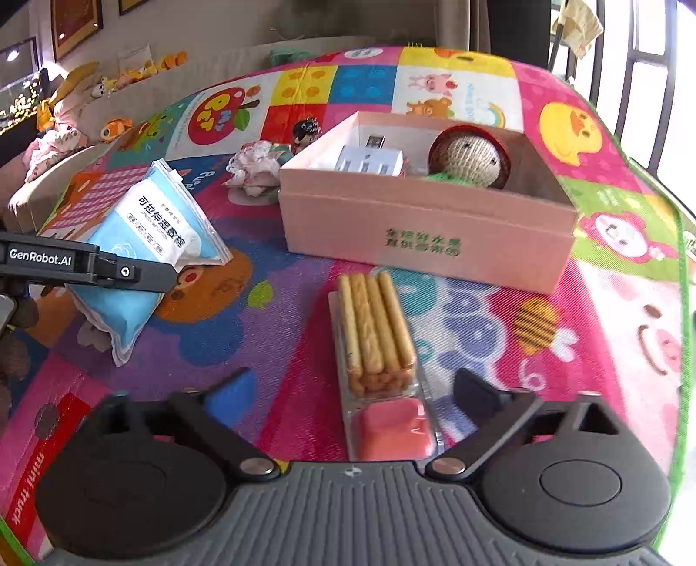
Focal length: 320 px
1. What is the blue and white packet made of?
It seems to be made of thin plastic.
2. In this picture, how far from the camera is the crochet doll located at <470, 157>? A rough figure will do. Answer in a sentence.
Looking through the camera, the crochet doll located at <470, 157> is about 0.24 m away.
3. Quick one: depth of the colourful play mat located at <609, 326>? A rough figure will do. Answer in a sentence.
The camera sees the colourful play mat located at <609, 326> at a depth of 0.18 m.
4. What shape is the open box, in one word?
Rectangular
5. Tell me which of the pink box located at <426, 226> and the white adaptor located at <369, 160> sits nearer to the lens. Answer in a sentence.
In this photo, of the pink box located at <426, 226> and the white adaptor located at <369, 160>, the one closer to the camera is the pink box.
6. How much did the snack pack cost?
I can't tell its price from the photo.
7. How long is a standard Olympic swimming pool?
50 metres
